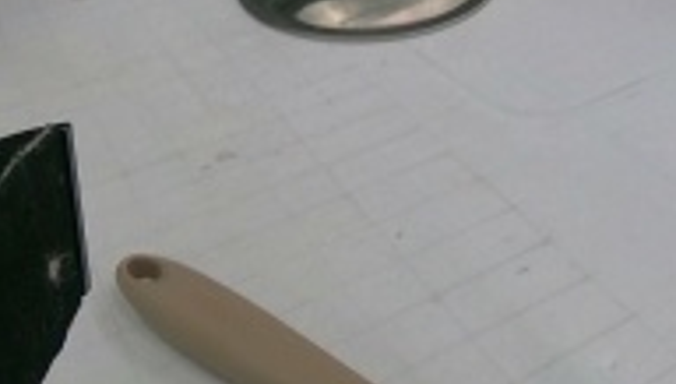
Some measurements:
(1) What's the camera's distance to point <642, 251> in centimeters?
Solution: 25.9
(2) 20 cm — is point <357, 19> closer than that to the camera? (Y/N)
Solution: N
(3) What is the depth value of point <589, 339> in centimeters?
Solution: 23.4
